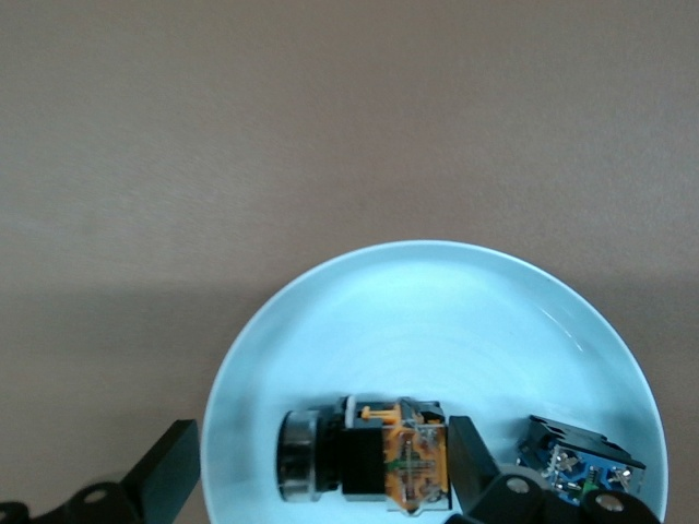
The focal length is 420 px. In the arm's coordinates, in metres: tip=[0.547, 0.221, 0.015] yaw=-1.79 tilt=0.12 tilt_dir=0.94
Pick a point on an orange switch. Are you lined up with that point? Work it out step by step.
Orange switch: pixel (366, 453)
Spot straight below the gripper: (326, 426)
Gap right in the picture ≈ 0.016 m
Gap up in the picture ≈ -0.008 m
Picture right, in the arm's axes = (cos(yaw), sin(yaw)) = (cos(-1.79), sin(-1.79)) = (-0.217, -0.976)
Picture up, in the arm's axes = (-sin(yaw), cos(yaw)) = (0.976, -0.217)
Move = gap right * picture right + gap up * picture up = 0.016 * (-0.217, -0.976) + (-0.008) * (0.976, -0.217) = (-0.011, -0.014) m
Target = tip + move = (0.547, 0.221) + (-0.011, -0.014) = (0.536, 0.207) m
Length of the move = sqrt((-0.011)^2 + (-0.014)^2) = 0.018 m
Lined up (within 0.02 m)? 0.018 < 0.02, so yes
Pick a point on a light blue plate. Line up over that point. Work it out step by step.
Light blue plate: pixel (438, 307)
Spot straight below the gripper: (326, 426)
Gap right in the picture ≈ 0.045 m
Gap up in the picture ≈ 0.044 m
Picture right, in the arm's axes = (cos(yaw), sin(yaw)) = (cos(-1.79), sin(-1.79)) = (-0.217, -0.976)
Picture up, in the arm's axes = (-sin(yaw), cos(yaw)) = (0.976, -0.217)
Move = gap right * picture right + gap up * picture up = 0.045 * (-0.217, -0.976) + 0.044 * (0.976, -0.217) = (0.033, -0.053) m
Target = tip + move = (0.547, 0.221) + (0.033, -0.053) = (0.580, 0.168) m
Length of the move = sqrt(0.033^2 + (-0.053)^2) = 0.062 m
Lined up before moving (within 0.02 m)? 0.062 >= 0.02, so no
